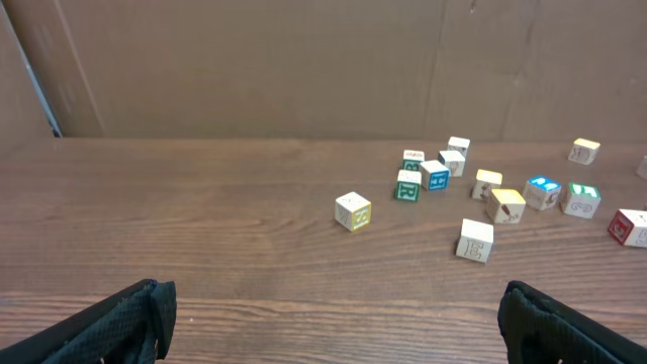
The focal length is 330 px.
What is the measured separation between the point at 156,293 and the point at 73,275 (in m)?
0.320

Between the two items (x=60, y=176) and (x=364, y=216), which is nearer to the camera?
(x=364, y=216)

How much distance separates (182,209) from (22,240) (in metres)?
0.173

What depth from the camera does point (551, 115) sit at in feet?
1.941

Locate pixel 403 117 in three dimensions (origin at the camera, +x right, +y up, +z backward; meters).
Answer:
(0.148, 0.122, -0.613)

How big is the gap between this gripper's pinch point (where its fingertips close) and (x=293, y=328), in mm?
202

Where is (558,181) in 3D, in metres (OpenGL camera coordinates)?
(0.349, 0.002, -0.485)

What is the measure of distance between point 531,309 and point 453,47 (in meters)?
0.556

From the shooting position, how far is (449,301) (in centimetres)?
29.9

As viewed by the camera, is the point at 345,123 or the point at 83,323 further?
the point at 345,123

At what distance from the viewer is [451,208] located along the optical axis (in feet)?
1.393

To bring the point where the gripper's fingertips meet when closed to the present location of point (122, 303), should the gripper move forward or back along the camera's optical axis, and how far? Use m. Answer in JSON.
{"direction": "back", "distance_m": 0.018}

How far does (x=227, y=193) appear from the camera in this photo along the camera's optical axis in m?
0.458

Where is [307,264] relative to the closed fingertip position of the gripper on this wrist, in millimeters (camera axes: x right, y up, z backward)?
(-16, -50, -245)

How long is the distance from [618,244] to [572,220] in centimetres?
4.9

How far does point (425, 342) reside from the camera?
0.264m

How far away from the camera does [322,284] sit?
1.039 ft

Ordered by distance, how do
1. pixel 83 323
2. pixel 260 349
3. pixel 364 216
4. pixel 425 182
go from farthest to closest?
1. pixel 425 182
2. pixel 364 216
3. pixel 260 349
4. pixel 83 323

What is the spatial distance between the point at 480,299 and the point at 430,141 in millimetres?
375

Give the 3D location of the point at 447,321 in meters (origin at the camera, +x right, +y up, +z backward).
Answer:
(0.105, -0.119, -0.281)

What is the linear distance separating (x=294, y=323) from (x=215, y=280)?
0.094 metres

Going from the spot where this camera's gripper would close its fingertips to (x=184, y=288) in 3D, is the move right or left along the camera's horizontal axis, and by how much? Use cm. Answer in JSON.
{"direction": "left", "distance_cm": 13.3}

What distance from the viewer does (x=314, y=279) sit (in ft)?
1.056

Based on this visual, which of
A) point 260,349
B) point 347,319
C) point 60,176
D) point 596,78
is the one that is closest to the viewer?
point 260,349

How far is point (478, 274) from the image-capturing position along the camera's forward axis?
0.327m

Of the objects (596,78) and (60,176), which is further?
(596,78)

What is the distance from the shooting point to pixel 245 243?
36.8 centimetres
